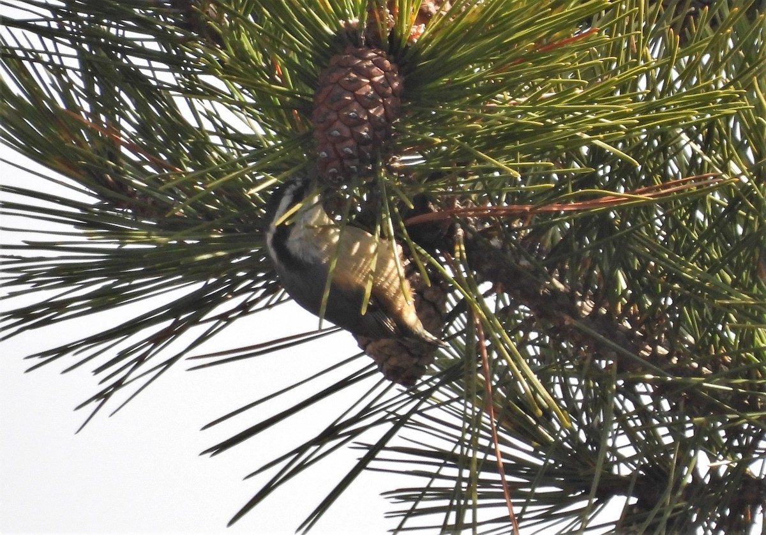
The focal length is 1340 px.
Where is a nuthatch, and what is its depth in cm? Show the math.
Position in the image: (350, 270)
Opposite edges: (269, 202), (442, 343)
Span in pixels = sqrt((442 - 269)^2 + (343 - 202)^2) = 223 px
Actual span: about 11.4 cm
Depth = focal length * actual span / span in pixels = 1340 * 11.4 / 223 = 68.5 cm
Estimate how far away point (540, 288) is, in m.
0.63
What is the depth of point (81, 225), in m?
0.66
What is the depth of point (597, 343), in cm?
62.7
